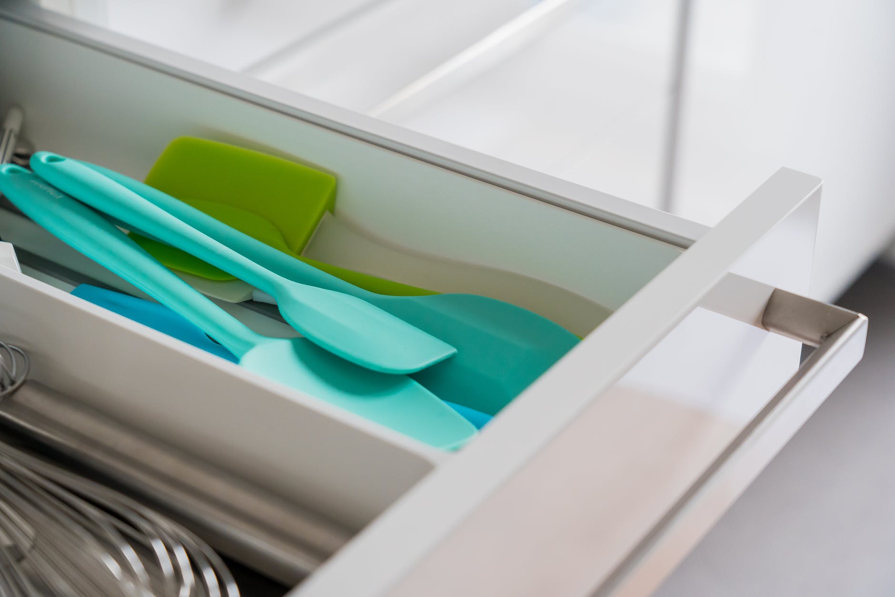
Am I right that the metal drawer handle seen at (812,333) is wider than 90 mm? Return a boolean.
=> False
